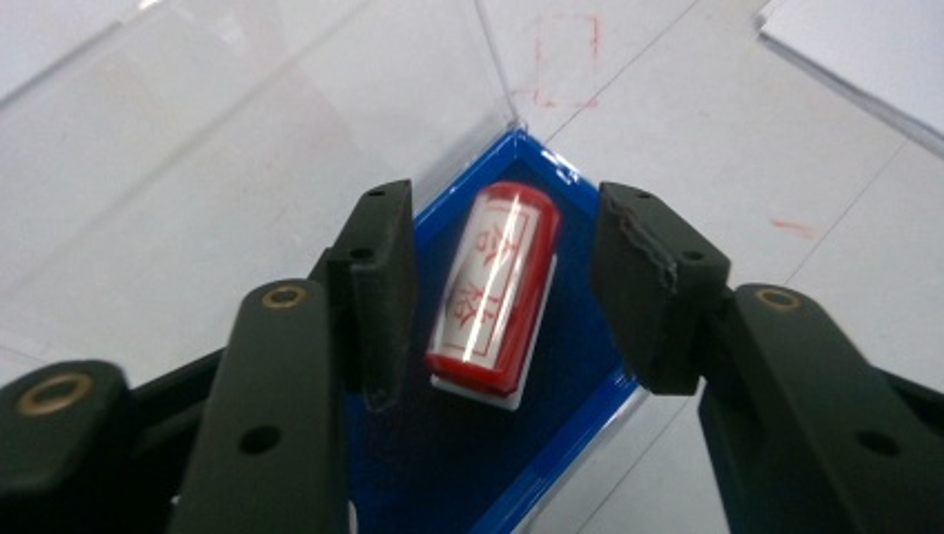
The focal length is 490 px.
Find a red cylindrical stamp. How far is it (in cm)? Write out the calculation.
Position in the image: (502, 263)
Edge pixels: (468, 394), (523, 186)
Size in the image = √((523 - 468)² + (394 - 186)²) = 215 px
Real size ≈ 5.3 cm
Distance = focal length · real size / size in the image = 490 · 5.3 / 215 = 12.1 cm
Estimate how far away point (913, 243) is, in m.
0.16
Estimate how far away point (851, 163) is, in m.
0.17
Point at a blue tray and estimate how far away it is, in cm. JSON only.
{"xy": [457, 461], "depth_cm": 13.2}
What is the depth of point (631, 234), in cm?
9.3
